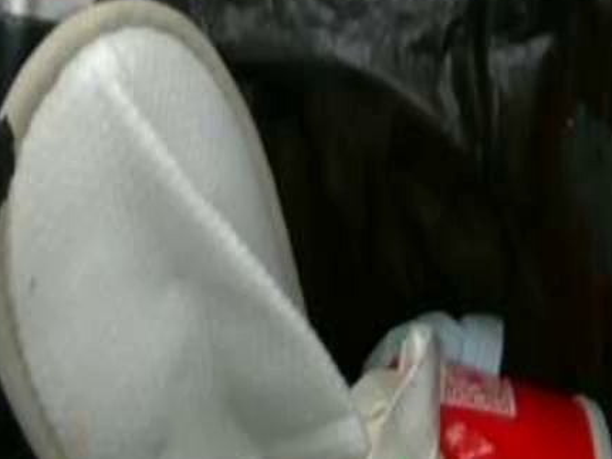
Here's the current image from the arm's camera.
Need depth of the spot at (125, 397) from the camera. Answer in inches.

Roughly 8.2 in

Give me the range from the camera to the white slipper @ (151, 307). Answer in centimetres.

Roughly 21.0 cm

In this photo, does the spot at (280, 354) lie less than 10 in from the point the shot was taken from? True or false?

True

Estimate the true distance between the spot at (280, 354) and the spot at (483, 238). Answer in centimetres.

Roughly 9.2 cm

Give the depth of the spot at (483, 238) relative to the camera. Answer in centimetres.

Roughly 26.5 cm

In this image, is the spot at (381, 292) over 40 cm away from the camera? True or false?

False

